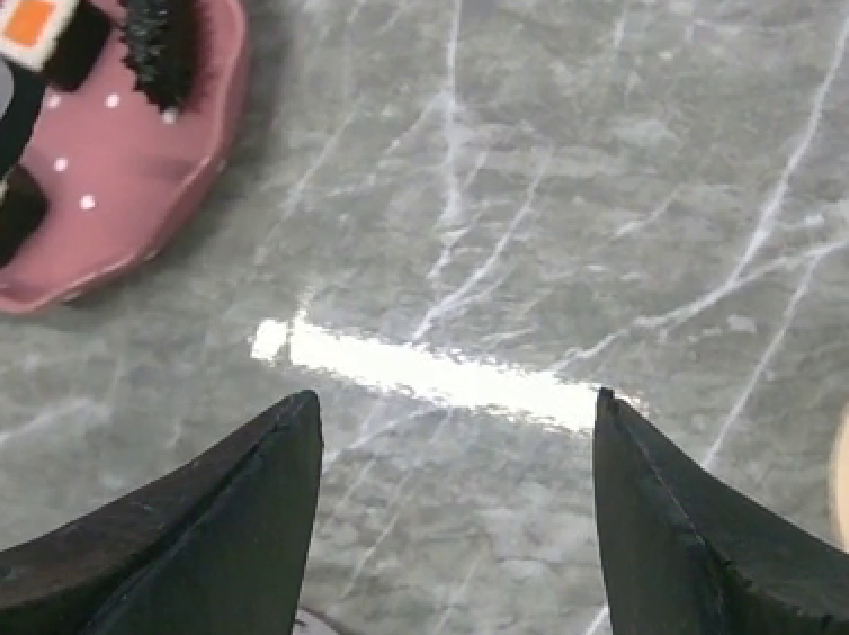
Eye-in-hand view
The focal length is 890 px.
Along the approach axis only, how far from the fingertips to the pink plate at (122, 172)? ~19.5 cm
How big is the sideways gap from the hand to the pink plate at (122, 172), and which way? 14.6 cm left
